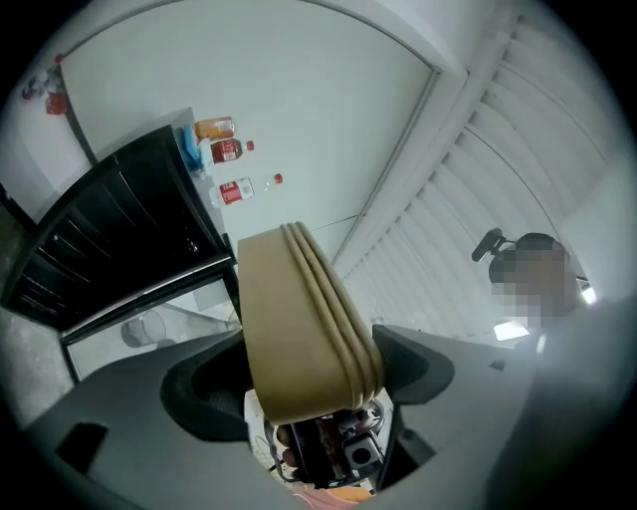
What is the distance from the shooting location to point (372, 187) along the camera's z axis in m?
1.521

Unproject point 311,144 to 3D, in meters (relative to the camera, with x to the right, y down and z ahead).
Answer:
(-0.040, -0.688, 0.818)

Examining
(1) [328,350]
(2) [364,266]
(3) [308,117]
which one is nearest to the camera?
(1) [328,350]

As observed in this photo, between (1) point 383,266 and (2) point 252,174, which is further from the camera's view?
(1) point 383,266

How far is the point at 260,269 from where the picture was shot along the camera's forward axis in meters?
0.101

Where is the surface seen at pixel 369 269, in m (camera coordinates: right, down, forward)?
(0.928, 0.260, 2.578)

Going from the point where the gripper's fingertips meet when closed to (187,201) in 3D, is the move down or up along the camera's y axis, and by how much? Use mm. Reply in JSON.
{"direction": "up", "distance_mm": 157}

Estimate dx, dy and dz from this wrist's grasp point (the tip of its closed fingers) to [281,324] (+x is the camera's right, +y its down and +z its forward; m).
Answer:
(-0.028, -0.014, -0.031)

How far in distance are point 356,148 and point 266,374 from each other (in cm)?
131.8

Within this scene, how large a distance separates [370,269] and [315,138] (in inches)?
87.53

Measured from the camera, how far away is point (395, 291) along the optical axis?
7.188 ft

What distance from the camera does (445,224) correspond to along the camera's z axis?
1.283 meters

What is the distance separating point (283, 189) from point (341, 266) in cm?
213.9

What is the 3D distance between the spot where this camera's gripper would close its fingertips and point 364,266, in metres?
2.698

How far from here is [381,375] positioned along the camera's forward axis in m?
0.066

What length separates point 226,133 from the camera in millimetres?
300

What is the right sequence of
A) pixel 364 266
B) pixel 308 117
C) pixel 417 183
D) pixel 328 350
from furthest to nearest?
pixel 364 266
pixel 417 183
pixel 308 117
pixel 328 350

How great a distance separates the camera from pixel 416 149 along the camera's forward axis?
105.0 centimetres

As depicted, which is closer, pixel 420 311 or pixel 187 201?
pixel 187 201

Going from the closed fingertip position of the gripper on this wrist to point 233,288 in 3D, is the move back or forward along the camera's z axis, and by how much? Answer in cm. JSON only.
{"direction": "forward", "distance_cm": 26.0}

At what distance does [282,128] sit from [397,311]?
8.983ft

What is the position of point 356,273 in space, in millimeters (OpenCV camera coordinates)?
(791, 374, 2950)

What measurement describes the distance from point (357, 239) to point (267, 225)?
1414 mm

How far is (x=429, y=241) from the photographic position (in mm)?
1505

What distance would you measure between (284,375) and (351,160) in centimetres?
134.0

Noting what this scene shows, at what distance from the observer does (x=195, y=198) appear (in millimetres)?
235

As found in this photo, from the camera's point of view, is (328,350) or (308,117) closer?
(328,350)
